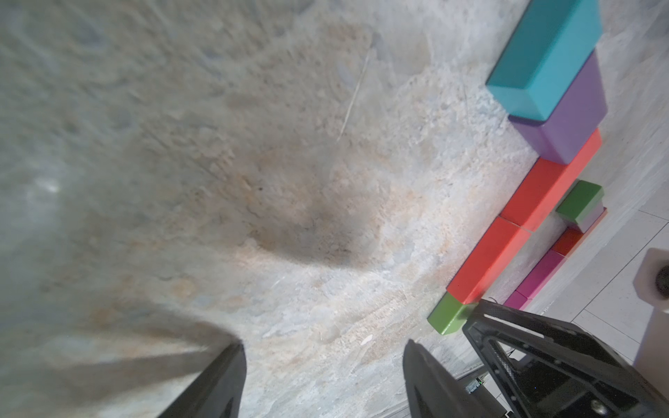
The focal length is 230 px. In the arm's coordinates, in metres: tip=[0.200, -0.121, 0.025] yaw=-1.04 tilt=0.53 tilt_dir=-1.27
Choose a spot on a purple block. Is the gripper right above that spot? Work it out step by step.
Purple block: pixel (551, 262)
Spot straight below the gripper: (310, 320)
Gap right in the image ≈ 0.298 m
Gap up in the image ≈ -0.095 m, after correcting for the viewing angle (in raw pixels, the point is above the landing spot)
Image right, in the arm's axes = (cos(yaw), sin(yaw)) = (cos(-1.04), sin(-1.04)) = (0.506, -0.862)
Image up, in the arm's axes = (-sin(yaw), cos(yaw)) = (0.862, 0.506)
Move = gap right · image right + gap up · image up = 0.298 · (0.506, -0.862) + (-0.095) · (0.862, 0.506) = (0.069, -0.305) m
Goal = tip + move = (0.200, -0.121) + (0.069, -0.305) = (0.269, -0.426) m
Length of the move = √(0.069² + (-0.305)²) = 0.313 m
Lined up (within 0.02 m)? 0.313 ≥ 0.02, so no
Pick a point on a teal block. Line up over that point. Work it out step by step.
Teal block: pixel (558, 31)
Spot straight below the gripper: (310, 320)
Gap right in the image ≈ 0.083 m
Gap up in the image ≈ 0.100 m
Image right, in the arm's axes = (cos(yaw), sin(yaw)) = (cos(-1.04), sin(-1.04)) = (0.506, -0.862)
Image up, in the arm's axes = (-sin(yaw), cos(yaw)) = (0.862, 0.506)
Move = gap right · image right + gap up · image up = 0.083 · (0.506, -0.862) + 0.100 · (0.862, 0.506) = (0.128, -0.021) m
Goal = tip + move = (0.200, -0.121) + (0.128, -0.021) = (0.328, -0.142) m
Length of the move = √(0.128² + (-0.021)²) = 0.130 m
Lined up already (within 0.02 m)? 0.130 ≥ 0.02, so no
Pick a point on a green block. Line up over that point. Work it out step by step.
Green block: pixel (449, 315)
Spot straight below the gripper: (310, 320)
Gap right in the image ≈ 0.105 m
Gap up in the image ≈ -0.056 m, after correcting for the viewing angle (in raw pixels, the point is above the landing spot)
Image right, in the arm's axes = (cos(yaw), sin(yaw)) = (cos(-1.04), sin(-1.04)) = (0.506, -0.862)
Image up, in the arm's axes = (-sin(yaw), cos(yaw)) = (0.862, 0.506)
Move = gap right · image right + gap up · image up = 0.105 · (0.506, -0.862) + (-0.056) · (0.862, 0.506) = (0.005, -0.119) m
Goal = tip + move = (0.200, -0.121) + (0.005, -0.119) = (0.205, -0.240) m
Length of the move = √(0.005² + (-0.119)²) = 0.119 m
Lined up already (within 0.02 m)? 0.119 ≥ 0.02, so no
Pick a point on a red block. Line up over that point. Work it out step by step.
Red block: pixel (505, 238)
Spot straight below the gripper: (310, 320)
Gap right in the image ≈ 0.132 m
Gap up in the image ≈ 0.001 m
Image right, in the arm's axes = (cos(yaw), sin(yaw)) = (cos(-1.04), sin(-1.04)) = (0.506, -0.862)
Image up, in the arm's axes = (-sin(yaw), cos(yaw)) = (0.862, 0.506)
Move = gap right · image right + gap up · image up = 0.132 · (0.506, -0.862) + 0.001 · (0.862, 0.506) = (0.068, -0.113) m
Goal = tip + move = (0.200, -0.121) + (0.068, -0.113) = (0.268, -0.234) m
Length of the move = √(0.068² + (-0.113)²) = 0.132 m
Lined up already (within 0.02 m)? 0.132 ≥ 0.02, so no
